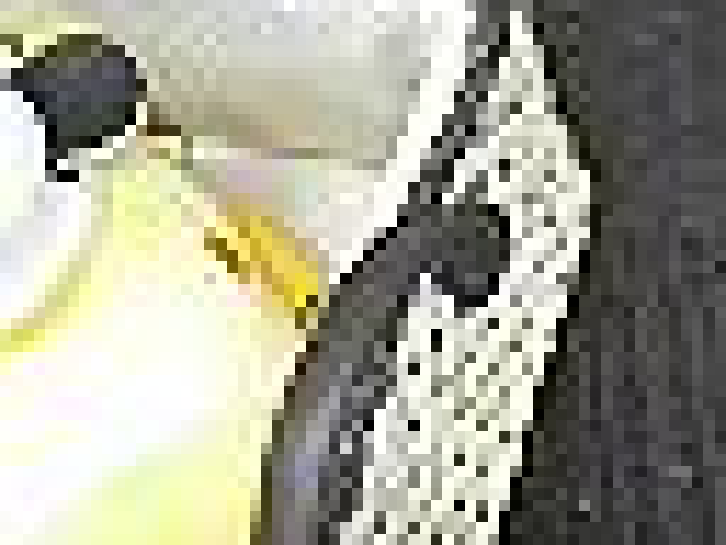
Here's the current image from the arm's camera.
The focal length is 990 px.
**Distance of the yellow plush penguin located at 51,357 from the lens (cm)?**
31.6

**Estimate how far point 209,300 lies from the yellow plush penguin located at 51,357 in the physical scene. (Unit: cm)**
5.6

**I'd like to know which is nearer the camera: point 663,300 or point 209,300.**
point 209,300

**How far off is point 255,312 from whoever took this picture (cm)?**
33.9

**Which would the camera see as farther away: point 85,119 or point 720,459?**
point 720,459

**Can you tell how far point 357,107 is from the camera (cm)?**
37.5

